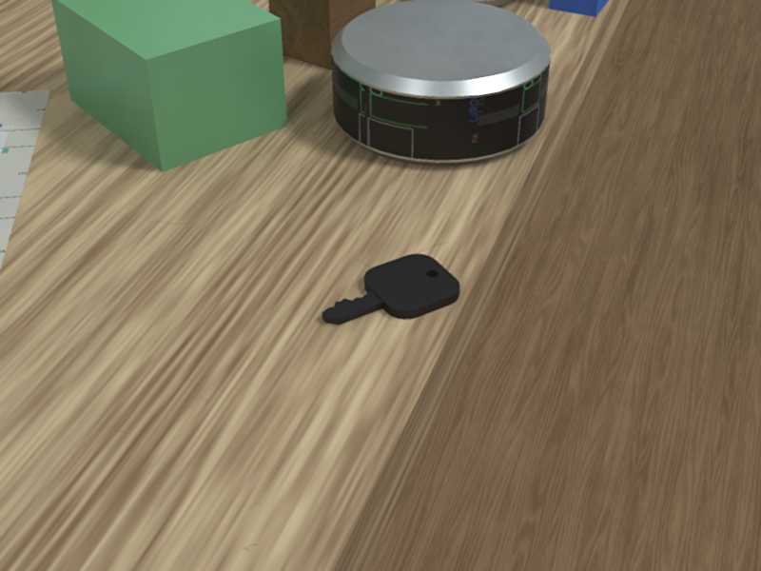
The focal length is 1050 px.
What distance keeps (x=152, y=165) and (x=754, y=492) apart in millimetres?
1251

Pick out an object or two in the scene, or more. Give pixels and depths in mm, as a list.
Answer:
- key [400, 290]: 330 mm

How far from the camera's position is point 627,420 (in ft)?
5.118

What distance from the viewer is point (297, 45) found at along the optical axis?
468 mm

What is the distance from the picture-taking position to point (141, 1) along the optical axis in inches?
16.13

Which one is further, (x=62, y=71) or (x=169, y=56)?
(x=62, y=71)

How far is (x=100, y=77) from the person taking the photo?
1.334 feet

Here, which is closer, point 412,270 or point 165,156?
point 412,270

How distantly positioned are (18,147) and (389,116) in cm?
14.6

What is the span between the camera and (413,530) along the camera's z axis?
54.91 inches

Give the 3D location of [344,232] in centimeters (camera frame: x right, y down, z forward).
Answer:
(-1.2, -1.8, 36.2)

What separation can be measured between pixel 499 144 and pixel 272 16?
9.8cm

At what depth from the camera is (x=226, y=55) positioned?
0.388m

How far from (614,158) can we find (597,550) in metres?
1.029

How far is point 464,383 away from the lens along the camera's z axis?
1.624 meters

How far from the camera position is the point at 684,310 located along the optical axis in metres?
1.769

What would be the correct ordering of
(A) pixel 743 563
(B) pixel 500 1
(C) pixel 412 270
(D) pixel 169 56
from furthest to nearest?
(A) pixel 743 563
(B) pixel 500 1
(D) pixel 169 56
(C) pixel 412 270

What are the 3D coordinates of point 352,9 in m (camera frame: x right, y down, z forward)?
(-0.012, -0.121, 0.460)
